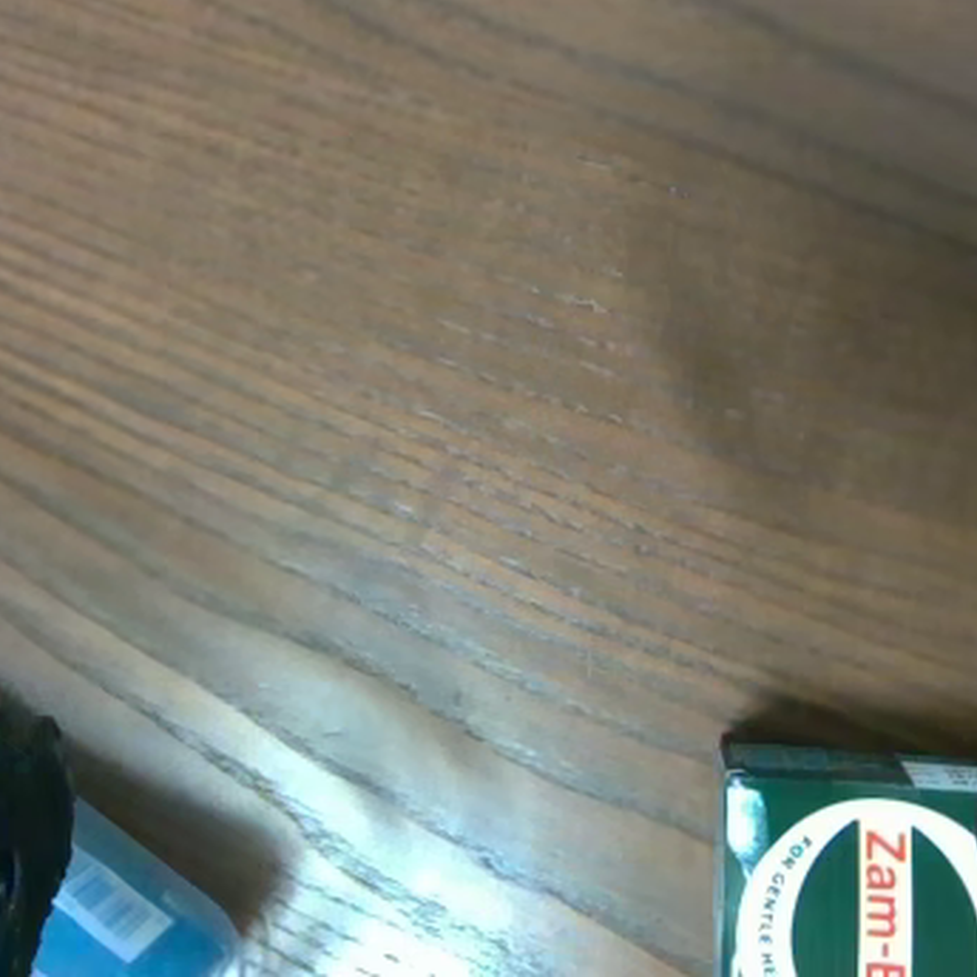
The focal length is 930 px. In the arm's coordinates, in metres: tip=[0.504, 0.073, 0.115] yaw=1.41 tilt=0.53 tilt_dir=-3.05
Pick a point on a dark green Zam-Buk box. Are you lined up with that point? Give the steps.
Dark green Zam-Buk box: pixel (856, 893)
Going straight down, the gripper lands at: (601, 651)
Error right in the image ≈ 0.053 m
Error up in the image ≈ -0.043 m
Image right, in the arm's axes = (cos(yaw), sin(yaw)) = (cos(1.41), sin(1.41)) = (0.160, 0.987)
Image up, in the arm's axes = (-sin(yaw), cos(yaw)) = (-0.987, 0.160)
Move = error right × image right + error up × image up = 0.053 × (0.160, 0.987) + (-0.043) × (-0.987, 0.160) = (0.051, 0.045) m
Goal = tip + move = (0.504, 0.073) + (0.051, 0.045) = (0.555, 0.118) m
Distance to move = √(0.051² + 0.045²) = 0.068 m
Lined up (within 0.02 m)? 0.068 ≥ 0.02, so no
